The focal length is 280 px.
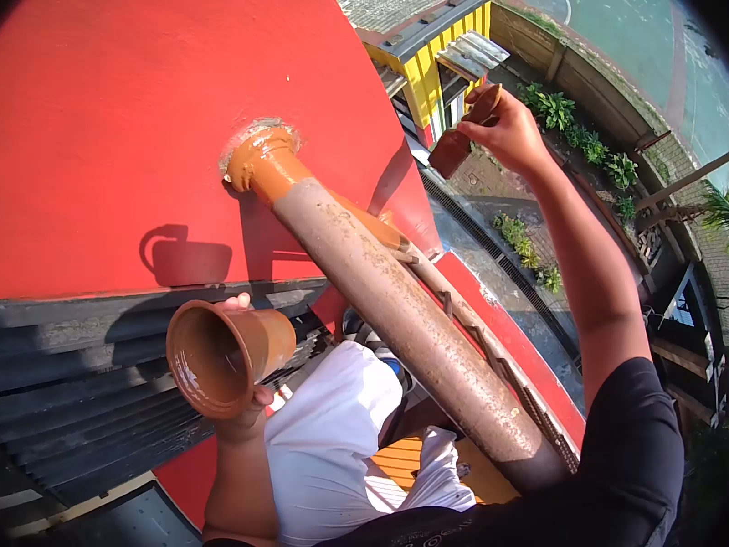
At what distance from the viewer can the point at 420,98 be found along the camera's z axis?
3514 mm

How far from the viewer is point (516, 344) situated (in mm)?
619

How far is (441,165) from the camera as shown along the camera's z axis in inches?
15.95

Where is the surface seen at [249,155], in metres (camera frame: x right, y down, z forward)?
(-0.089, -0.094, 0.194)

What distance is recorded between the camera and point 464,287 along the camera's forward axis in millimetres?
646

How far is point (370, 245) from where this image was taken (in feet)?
0.606

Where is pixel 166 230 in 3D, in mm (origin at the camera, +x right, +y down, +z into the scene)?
(-178, -40, 205)

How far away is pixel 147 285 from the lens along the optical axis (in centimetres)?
23.2

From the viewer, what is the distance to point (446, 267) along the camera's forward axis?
659 mm

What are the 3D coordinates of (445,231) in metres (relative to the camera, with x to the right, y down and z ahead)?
(1.642, -0.849, 5.527)

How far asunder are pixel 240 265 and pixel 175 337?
7.53 inches

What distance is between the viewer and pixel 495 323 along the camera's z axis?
0.634 metres

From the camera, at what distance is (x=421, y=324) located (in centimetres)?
16.8
